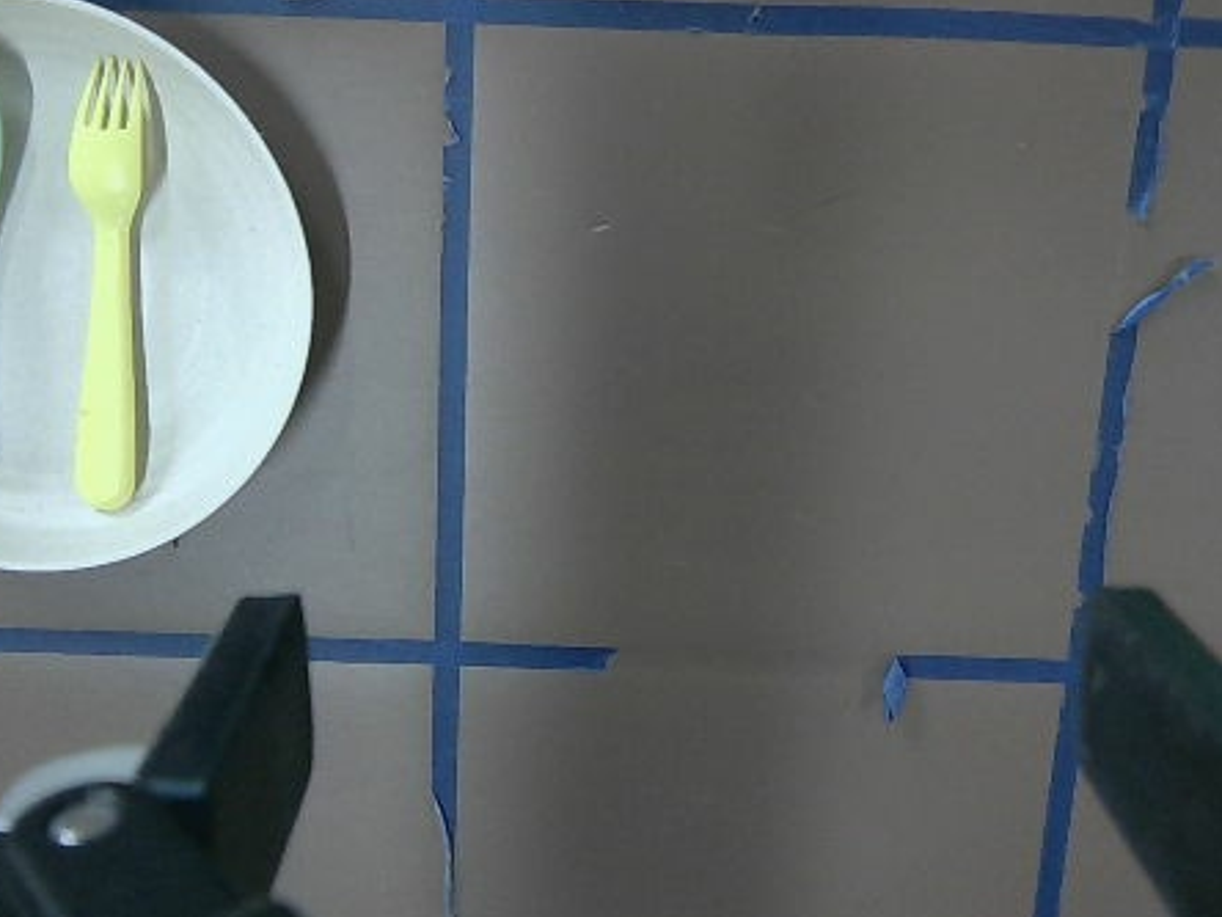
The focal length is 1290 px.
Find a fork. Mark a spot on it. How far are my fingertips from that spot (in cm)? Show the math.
Where the fingertips would meet: at (690, 628), depth ≈ 15.9 cm
Fork: at (108, 152), depth ≈ 42.4 cm
Forward = object depth - fingertip depth = 42.4 - 15.9 = 26.5 cm
Right of the fingertips ≈ -17.2 cm
Down from the fingertips ≈ -9.2 cm
Straight-line distance = sqrt(forward^2 + right^2 + down^2) = sqrt(26.5^2 + (-17.2)^2 + (-9.2)^2) = 32.9 cm
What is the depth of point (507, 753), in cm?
49.6
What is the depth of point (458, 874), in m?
0.507
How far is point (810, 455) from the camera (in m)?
0.469
